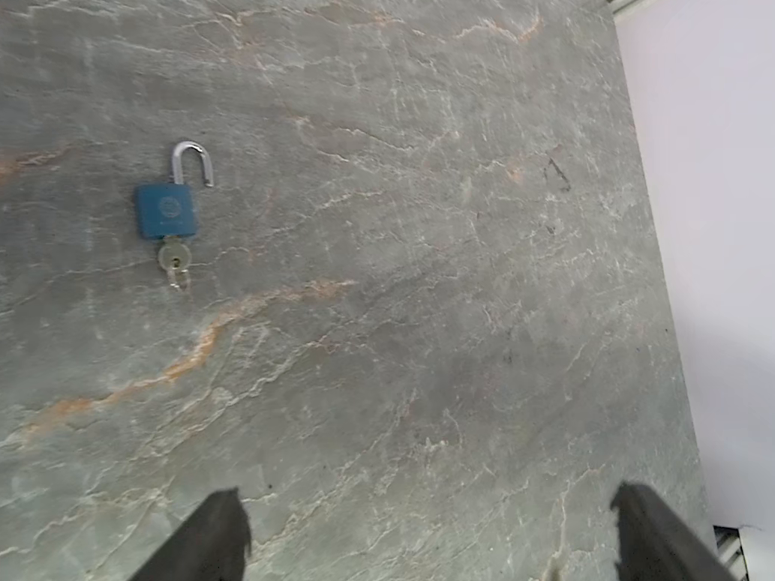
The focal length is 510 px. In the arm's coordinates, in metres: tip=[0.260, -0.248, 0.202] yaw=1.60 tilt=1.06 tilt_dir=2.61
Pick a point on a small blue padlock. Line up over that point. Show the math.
Small blue padlock: at (166, 210)
Going straight down, the gripper lands at: (121, 478)
Offset right in the image ≈ -0.005 m (as if seen from straight overhead; perspective puts the point's pixel right of the landing spot)
Offset up in the image ≈ 0.113 m
Image right, in the arm's axes = (cos(yaw), sin(yaw)) = (cos(1.60), sin(1.60)) = (-0.029, 1.000)
Image up, in the arm's axes = (-sin(yaw), cos(yaw)) = (-1.000, -0.029)
Move = offset right * image right + offset up * image up = -0.005 * (-0.029, 1.000) + 0.113 * (-1.000, -0.029) = (-0.113, -0.008) m
New position = tip + move = (0.260, -0.248) + (-0.113, -0.008) = (0.147, -0.256) m
Length of the move = sqrt((-0.113)^2 + (-0.008)^2) = 0.113 m
Lined up before the move (within 0.02 m)? 0.113 >= 0.02, so no
